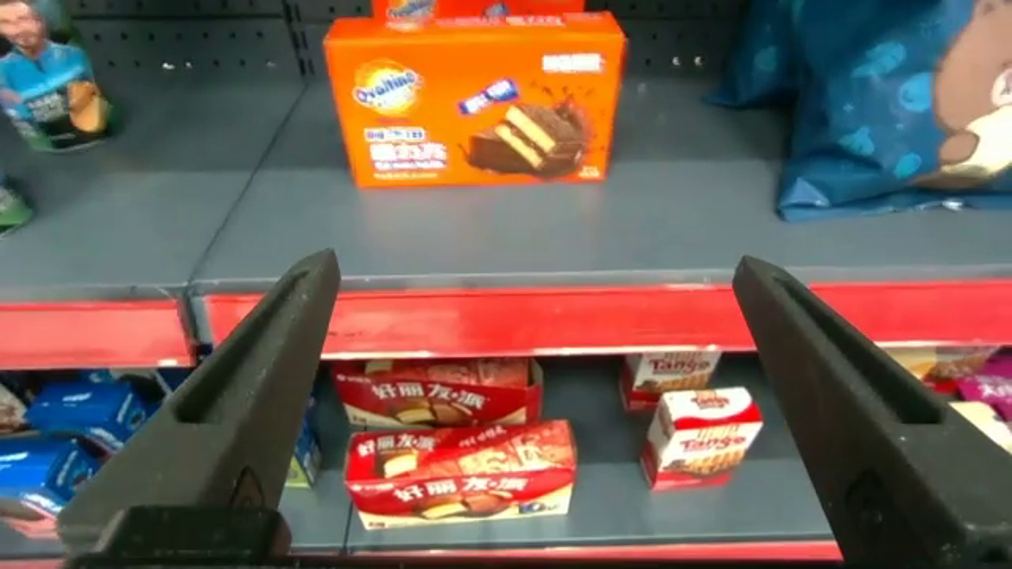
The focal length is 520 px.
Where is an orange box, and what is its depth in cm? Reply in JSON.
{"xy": [476, 97], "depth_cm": 32.9}
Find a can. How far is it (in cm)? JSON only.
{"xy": [54, 103], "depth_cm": 39.2}
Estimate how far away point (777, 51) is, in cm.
41.6
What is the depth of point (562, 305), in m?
0.301
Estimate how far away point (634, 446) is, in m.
0.661
